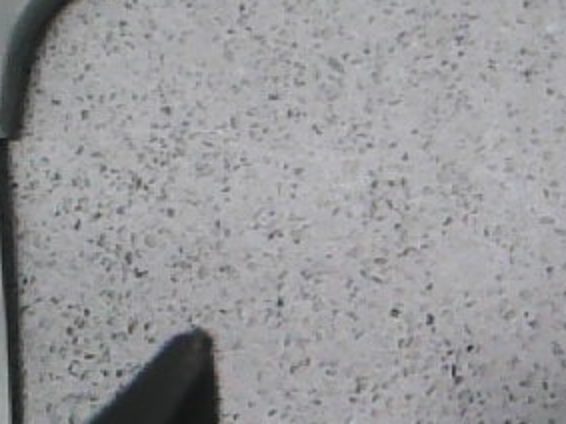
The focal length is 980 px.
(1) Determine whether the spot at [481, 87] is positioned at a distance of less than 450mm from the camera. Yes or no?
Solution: Yes
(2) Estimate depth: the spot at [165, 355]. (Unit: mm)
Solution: I'd say 110mm.
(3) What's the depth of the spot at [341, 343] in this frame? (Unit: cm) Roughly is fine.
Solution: 25cm.
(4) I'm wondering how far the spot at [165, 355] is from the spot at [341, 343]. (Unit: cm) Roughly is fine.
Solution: Roughly 14cm.
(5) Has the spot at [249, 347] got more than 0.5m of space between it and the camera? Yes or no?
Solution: No
